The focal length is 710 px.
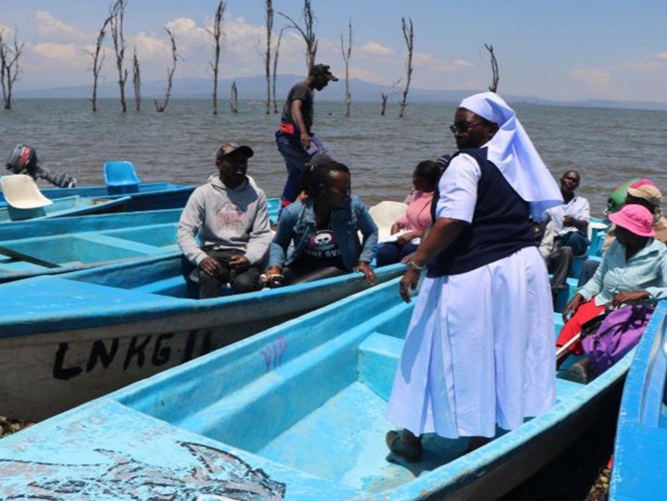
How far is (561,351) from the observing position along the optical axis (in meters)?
4.00

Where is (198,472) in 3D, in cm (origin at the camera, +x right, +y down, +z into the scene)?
(-39, 65, 207)

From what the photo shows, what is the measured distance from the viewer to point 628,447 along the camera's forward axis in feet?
7.71

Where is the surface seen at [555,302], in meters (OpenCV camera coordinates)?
(1.68, 0.39, 5.40)

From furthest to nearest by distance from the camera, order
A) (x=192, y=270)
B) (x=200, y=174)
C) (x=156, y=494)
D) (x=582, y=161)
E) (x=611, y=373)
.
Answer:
(x=582, y=161), (x=200, y=174), (x=192, y=270), (x=611, y=373), (x=156, y=494)

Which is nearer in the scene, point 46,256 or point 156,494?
point 156,494

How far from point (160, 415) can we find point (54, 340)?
93 cm

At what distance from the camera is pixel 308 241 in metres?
4.53

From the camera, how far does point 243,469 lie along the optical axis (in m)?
2.09

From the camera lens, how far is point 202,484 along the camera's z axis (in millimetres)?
2009

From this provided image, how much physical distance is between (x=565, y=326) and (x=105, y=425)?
275cm

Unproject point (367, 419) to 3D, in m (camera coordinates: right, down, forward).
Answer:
(0.18, 0.88, 3.72)

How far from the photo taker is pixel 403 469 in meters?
3.32

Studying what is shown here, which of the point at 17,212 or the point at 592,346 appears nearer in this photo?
the point at 592,346

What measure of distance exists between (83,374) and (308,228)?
5.25ft

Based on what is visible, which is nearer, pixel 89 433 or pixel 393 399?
pixel 89 433

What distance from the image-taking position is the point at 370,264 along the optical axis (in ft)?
15.8

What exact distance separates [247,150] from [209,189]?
14.9 inches

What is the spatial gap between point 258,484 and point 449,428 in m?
1.06

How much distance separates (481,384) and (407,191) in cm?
1220

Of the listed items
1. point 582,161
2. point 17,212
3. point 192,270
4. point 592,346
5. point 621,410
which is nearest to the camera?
point 621,410

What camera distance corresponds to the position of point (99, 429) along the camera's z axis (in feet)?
7.44

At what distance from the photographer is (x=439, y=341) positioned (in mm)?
2768
